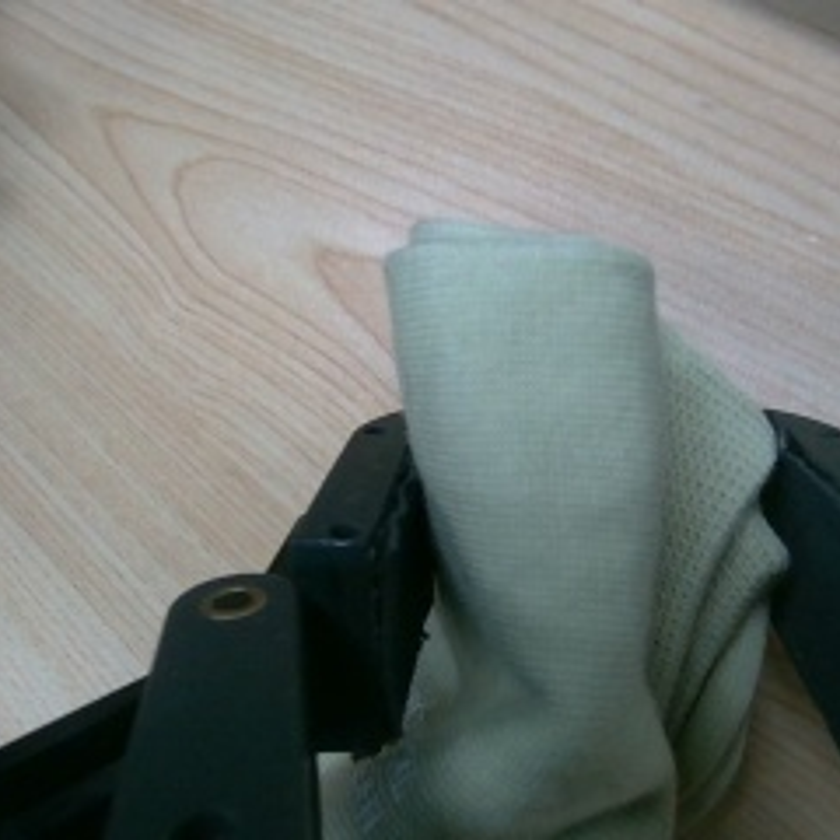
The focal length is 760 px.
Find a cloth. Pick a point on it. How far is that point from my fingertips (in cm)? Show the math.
Where the fingertips would meet: pixel (587, 463), depth ≈ 11.2 cm
Cloth: pixel (593, 446), depth ≈ 7.4 cm
Forward = object depth − fingertip depth = 7.4 − 11.2 = -3.8 cm
Right of the fingertips ≈ -0.2 cm
Down from the fingertips ≈ -0.4 cm
Distance = √(forward² + right² + down²) = √((-3.8)² + (-0.2)² + (-0.4)²) = 3.8 cm
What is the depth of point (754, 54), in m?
0.137
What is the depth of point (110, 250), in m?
0.160
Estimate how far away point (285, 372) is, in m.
0.142
